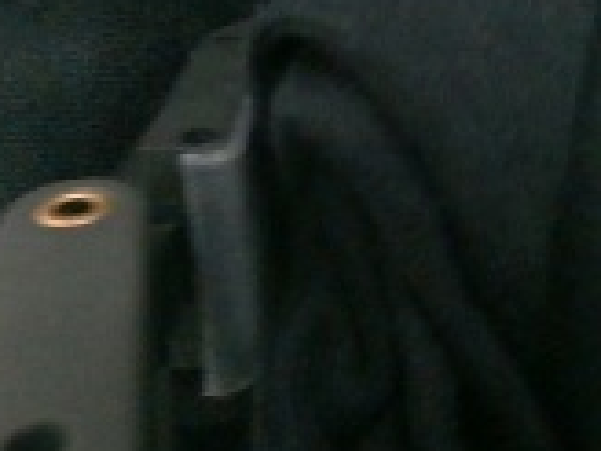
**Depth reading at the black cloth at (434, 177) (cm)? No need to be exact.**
Close to 8 cm.

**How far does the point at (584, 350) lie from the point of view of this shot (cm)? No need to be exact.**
I'd say 8 cm.

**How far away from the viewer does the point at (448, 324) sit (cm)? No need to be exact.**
The depth is 8 cm.

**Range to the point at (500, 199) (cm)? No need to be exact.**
Roughly 8 cm from the viewpoint.

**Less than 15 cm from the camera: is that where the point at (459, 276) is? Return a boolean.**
true

